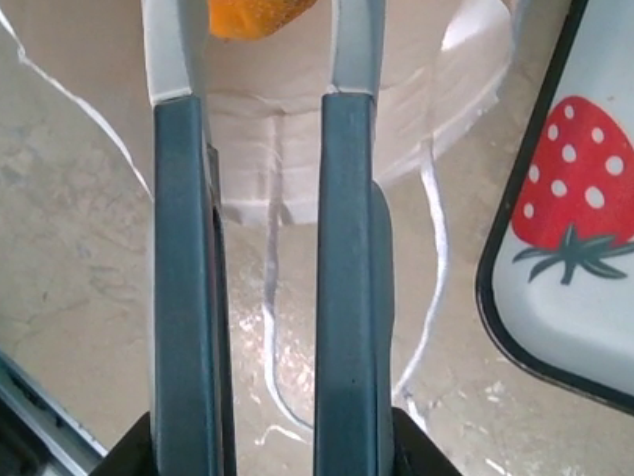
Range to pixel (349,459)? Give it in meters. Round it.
0.08 m.
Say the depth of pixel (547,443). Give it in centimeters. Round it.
31 cm.
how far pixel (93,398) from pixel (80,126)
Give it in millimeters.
184 mm.
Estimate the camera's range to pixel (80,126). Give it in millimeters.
394 mm.
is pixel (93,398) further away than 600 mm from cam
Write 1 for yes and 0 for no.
0
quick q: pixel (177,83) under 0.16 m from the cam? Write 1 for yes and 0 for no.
1
